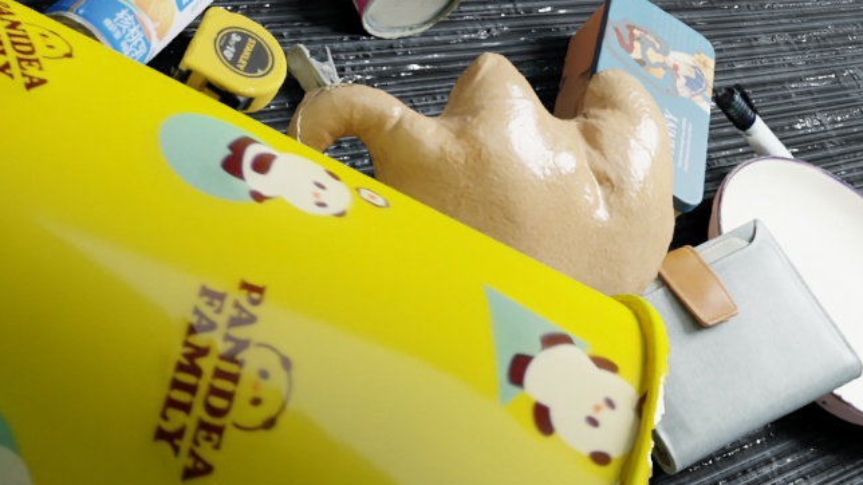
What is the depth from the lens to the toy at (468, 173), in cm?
63.3
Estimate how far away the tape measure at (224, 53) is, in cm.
67.1
